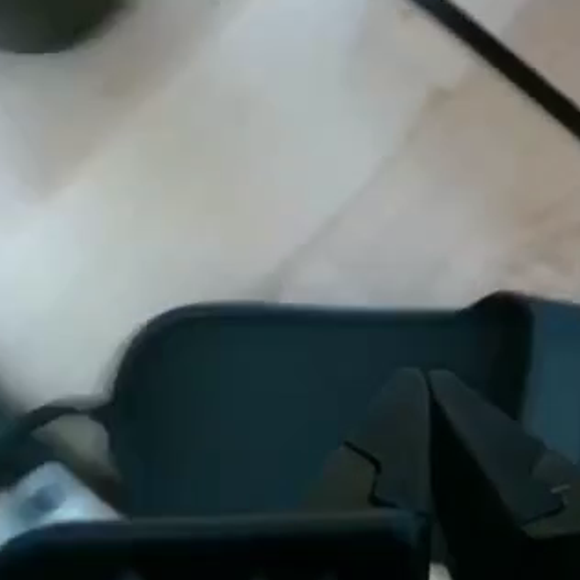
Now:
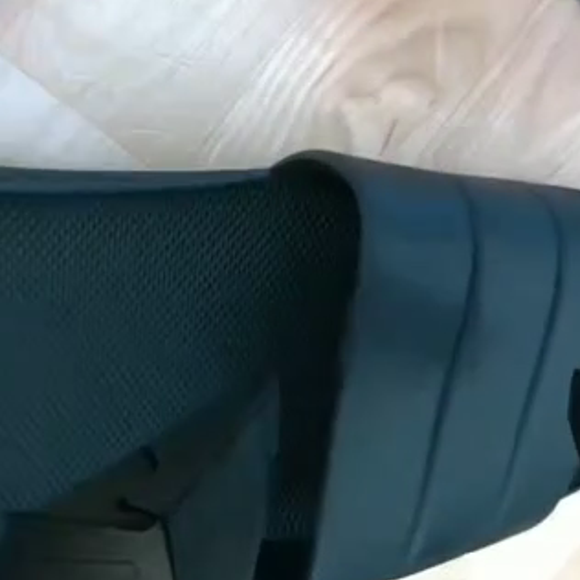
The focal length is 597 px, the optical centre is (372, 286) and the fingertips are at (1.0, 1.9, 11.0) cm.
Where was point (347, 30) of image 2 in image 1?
[506, 233]
